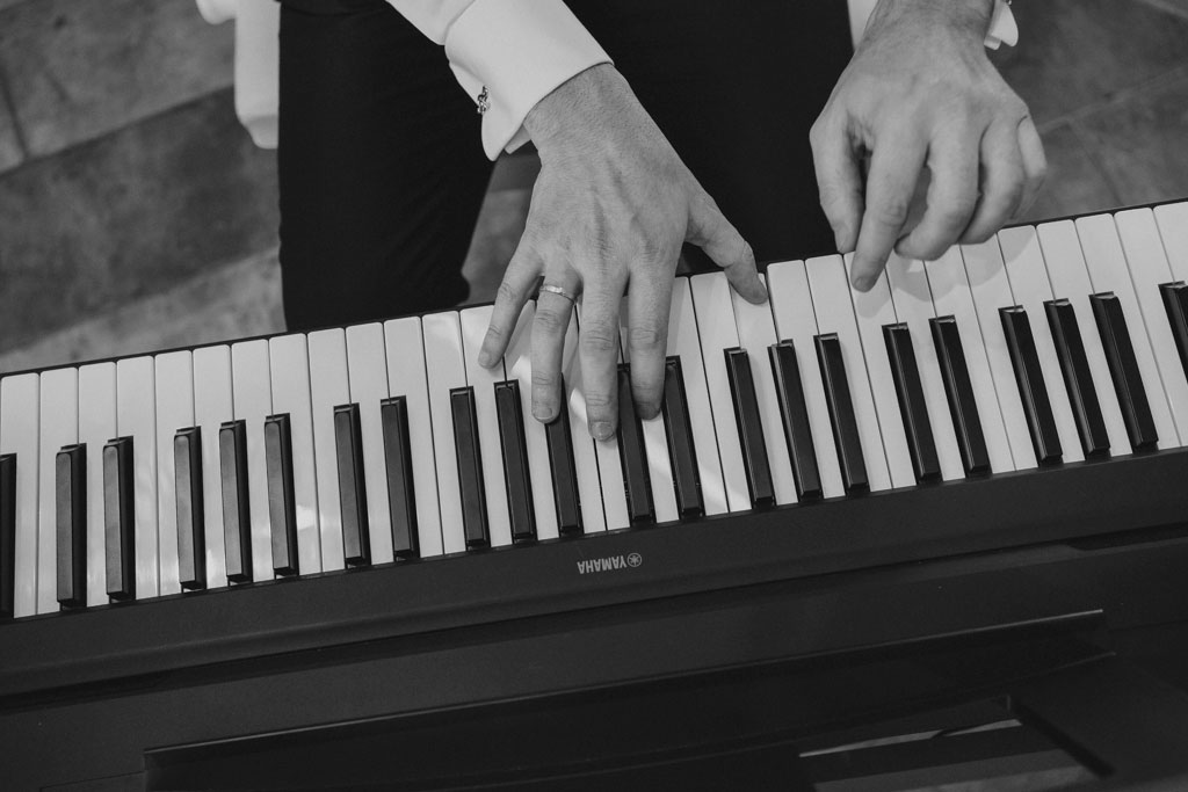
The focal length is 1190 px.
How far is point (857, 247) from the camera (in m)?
0.698
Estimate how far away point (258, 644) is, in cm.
68.3
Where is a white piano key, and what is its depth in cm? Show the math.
Pixel: (95, 442)
Opposite edges: (95, 363), (95, 603)
Apparent size = 603 - 363 = 240 px
Real size: about 14.5 cm
Depth = focal length * real size / apparent size = 1190 * 14.5 / 240 = 71.9 cm
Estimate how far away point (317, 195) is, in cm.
86.7
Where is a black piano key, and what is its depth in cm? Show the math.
Pixel: (515, 460)
Opposite edges: (506, 380), (526, 540)
Apparent size = sqrt((526 - 506)^2 + (540 - 380)^2) = 161 px
Real size: about 9.4 cm
Depth = focal length * real size / apparent size = 1190 * 9.4 / 161 = 69.5 cm
